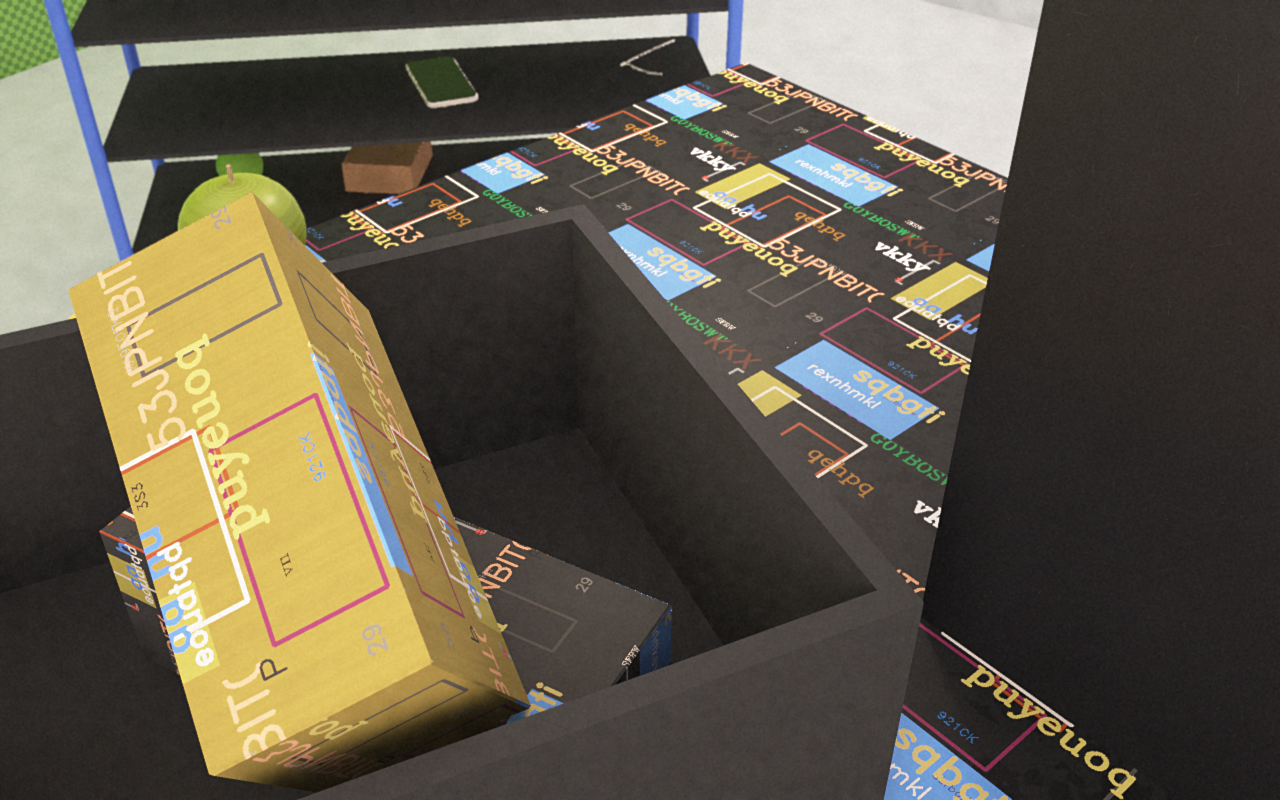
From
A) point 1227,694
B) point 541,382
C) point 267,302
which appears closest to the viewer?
point 267,302

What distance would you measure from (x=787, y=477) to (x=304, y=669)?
0.554ft

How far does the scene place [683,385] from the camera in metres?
0.485

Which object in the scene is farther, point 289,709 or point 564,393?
point 564,393

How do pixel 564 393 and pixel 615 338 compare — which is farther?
pixel 564 393

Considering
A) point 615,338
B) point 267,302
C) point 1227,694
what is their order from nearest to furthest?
point 267,302, point 1227,694, point 615,338

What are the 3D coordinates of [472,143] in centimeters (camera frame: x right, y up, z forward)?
(-27.9, 42.8, 213.9)

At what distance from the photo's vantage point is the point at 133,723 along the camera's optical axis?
0.488 m

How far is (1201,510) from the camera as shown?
40.6cm

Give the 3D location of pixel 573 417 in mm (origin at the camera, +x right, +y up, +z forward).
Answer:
(-32, -8, 622)

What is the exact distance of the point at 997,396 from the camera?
1.482ft

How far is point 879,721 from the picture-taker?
409 millimetres

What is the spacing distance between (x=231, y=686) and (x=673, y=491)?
0.749ft

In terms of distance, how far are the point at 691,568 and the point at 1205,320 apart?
23.1 centimetres

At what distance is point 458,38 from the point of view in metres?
2.915

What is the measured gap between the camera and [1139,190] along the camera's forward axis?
37.6 centimetres

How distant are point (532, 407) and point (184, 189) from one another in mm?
1591

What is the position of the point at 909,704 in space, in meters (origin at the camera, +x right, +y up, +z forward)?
(0.105, -0.119, 0.500)

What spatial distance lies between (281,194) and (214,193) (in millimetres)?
35

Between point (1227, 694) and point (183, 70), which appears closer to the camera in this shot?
point (1227, 694)

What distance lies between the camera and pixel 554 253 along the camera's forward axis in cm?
56.2

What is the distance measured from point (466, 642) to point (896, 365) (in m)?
0.366

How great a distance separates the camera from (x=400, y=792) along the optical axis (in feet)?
1.077
